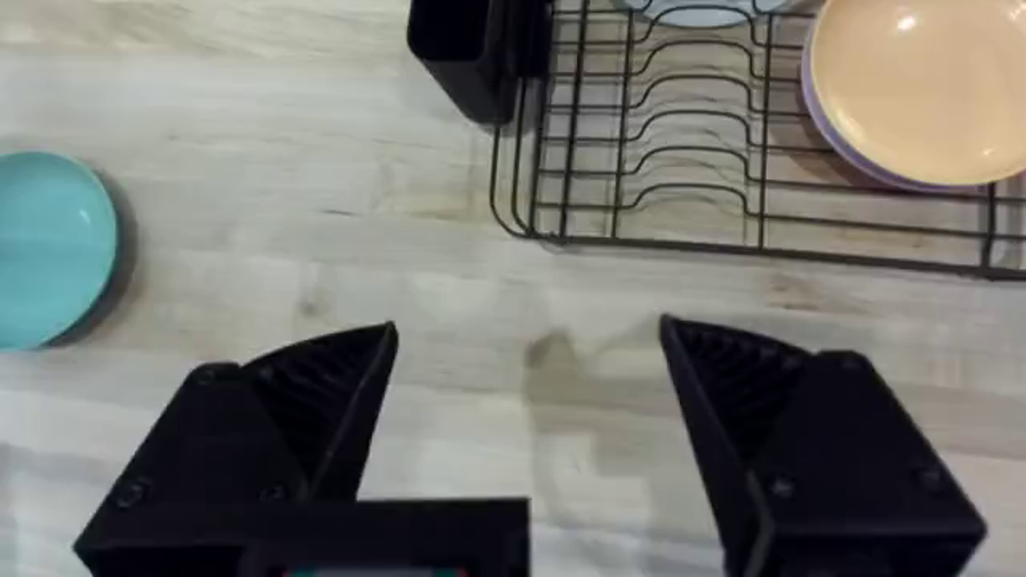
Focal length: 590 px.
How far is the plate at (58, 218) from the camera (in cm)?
52.1
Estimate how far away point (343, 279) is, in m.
0.492
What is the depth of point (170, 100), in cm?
53.6
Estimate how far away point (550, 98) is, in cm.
49.2
